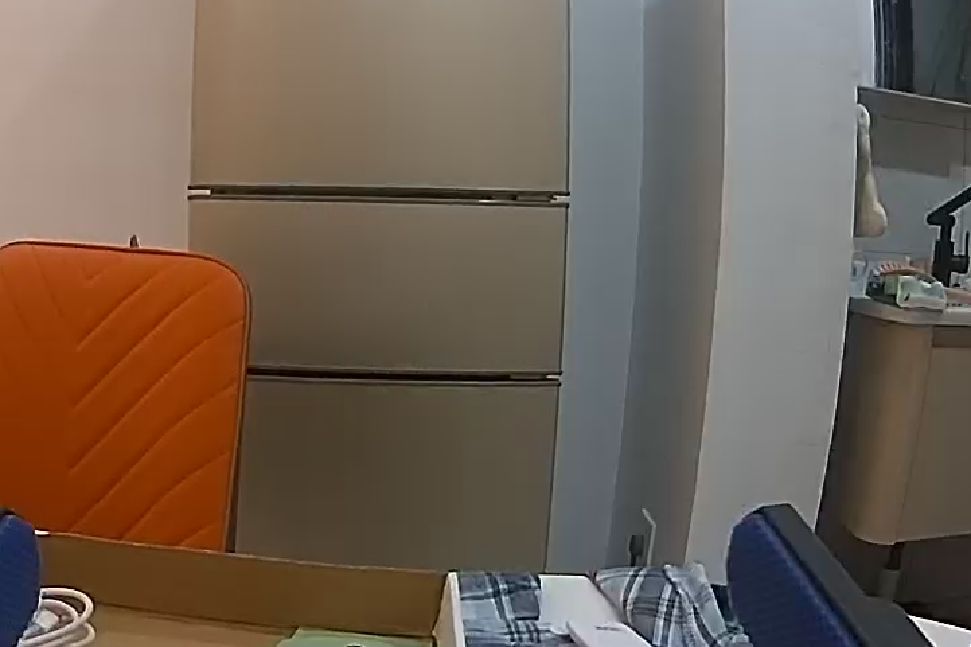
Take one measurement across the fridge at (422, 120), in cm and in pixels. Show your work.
Real size ≈ 50.5 cm
Endpoints: (192, 112), (566, 126)
Size in pixels = sqrt((566 - 192)^2 + (126 - 112)^2) = 374 px
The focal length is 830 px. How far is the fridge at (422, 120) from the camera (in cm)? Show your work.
Depth = focal length * real size / size in pixels = 830 * 50.5 / 374 = 112.1 cm
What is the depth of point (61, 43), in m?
1.593
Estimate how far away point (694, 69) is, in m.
1.278
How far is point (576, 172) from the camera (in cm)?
159.7
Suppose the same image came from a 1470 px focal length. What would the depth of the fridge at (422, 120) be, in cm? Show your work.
Depth = focal length * real size / size in pixels = 1470 * 50.5 / 374 = 198.5 cm
